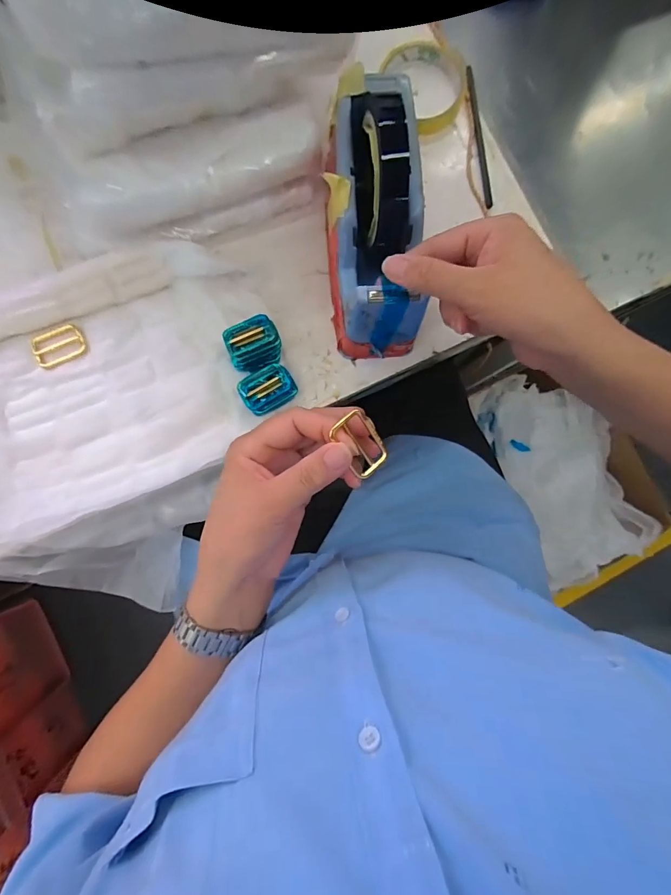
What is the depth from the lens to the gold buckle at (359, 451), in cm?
27.2
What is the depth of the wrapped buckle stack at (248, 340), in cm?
36.0
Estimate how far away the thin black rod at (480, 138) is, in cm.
40.7
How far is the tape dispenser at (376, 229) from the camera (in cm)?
33.3
